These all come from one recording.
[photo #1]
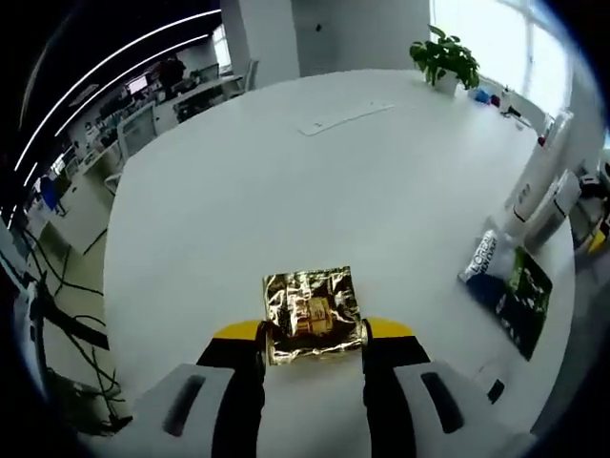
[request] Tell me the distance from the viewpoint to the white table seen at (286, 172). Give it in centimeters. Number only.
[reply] 27.6
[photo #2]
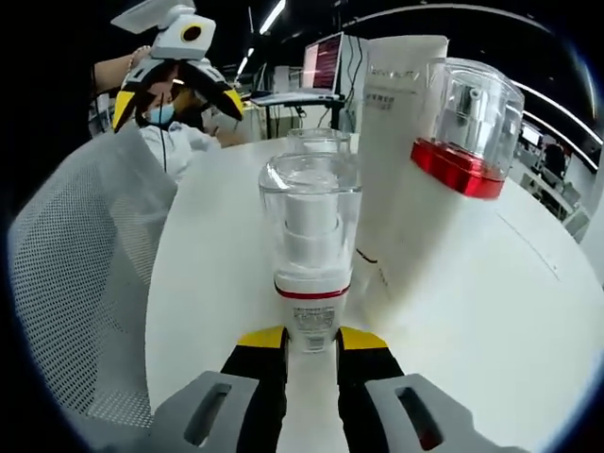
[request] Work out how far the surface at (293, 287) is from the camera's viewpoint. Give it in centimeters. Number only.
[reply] 7.2
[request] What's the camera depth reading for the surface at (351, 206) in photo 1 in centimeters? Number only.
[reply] 22.3
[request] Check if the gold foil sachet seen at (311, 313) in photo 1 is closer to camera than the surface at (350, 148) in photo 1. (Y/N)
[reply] Y
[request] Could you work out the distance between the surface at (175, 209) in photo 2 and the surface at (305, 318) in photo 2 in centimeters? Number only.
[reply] 28.8
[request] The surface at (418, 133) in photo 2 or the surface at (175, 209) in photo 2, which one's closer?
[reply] surface at (418, 133) in photo 2
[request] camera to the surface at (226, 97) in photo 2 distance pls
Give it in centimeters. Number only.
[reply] 18.3
